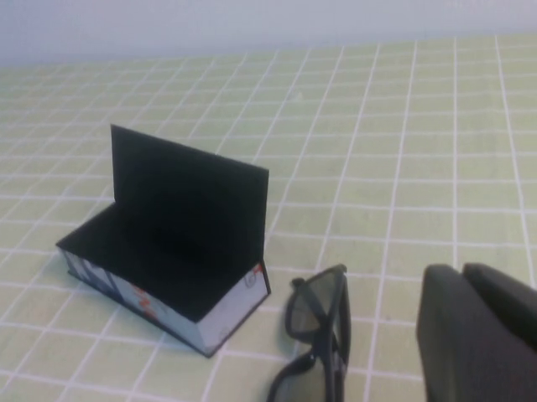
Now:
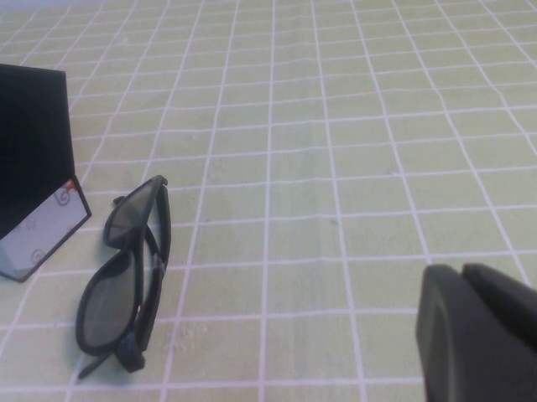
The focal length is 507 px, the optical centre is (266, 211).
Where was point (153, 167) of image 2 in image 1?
[329, 245]
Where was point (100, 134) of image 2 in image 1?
[277, 200]
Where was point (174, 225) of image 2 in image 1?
[353, 319]
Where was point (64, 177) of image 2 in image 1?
[253, 262]
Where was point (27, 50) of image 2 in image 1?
[209, 101]
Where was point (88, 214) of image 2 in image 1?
[268, 292]
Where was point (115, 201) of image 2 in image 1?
[294, 282]
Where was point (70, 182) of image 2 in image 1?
[258, 265]
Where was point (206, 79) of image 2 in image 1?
[382, 146]
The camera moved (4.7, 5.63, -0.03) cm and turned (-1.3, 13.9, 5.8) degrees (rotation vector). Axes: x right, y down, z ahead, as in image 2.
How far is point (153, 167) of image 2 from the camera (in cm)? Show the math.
Match in image 1: (329, 245)
Lens distortion: small
Corrected for the turn = (329, 245) rotated by (1.3, -13.9, -5.8) degrees = (208, 233)
Parallax in y = 233 − 167 = 66 px
Pixels from centre = 233 − 211 = 22 px
Depth = (focal length × move down − pixels from centre × move ahead) ÷ parallax = (507 × 5.63 − 22 × (-0.03)) ÷ 66 = (2854.41 − (-0.66)) ÷ 66 = 2855.07 ÷ 66 = 43.3 cm
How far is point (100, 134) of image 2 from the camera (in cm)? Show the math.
Match in image 1: (277, 200)
Lens distortion: small
Corrected for the turn = (277, 200) rotated by (1.3, -13.9, -5.8) degrees = (150, 193)
Parallax in y = 193 − 134 = 59 px
Pixels from centre = 193 − 211 = -18 px
Depth = (focal length × move down − pixels from centre × move ahead) ÷ parallax = (507 × 5.63 − (-18) × (-0.03)) ÷ 59 = (2854.41 − 0.54) ÷ 59 = 2853.87 ÷ 59 = 48.4 cm
